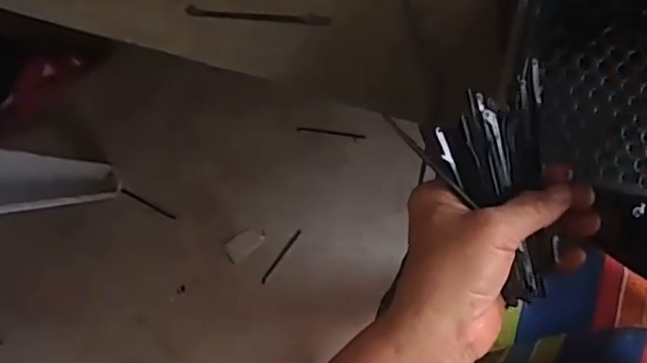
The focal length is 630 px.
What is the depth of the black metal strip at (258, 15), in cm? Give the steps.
Edge pixels: (184, 11), (331, 21)
Physical span ~ 11.7 cm
Span in the image = sqrt((331 - 184)**2 + (21 - 11)**2) = 147 px
Depth = focal length * physical span / span in the image = 630 * 11.7 / 147 = 50.1 cm
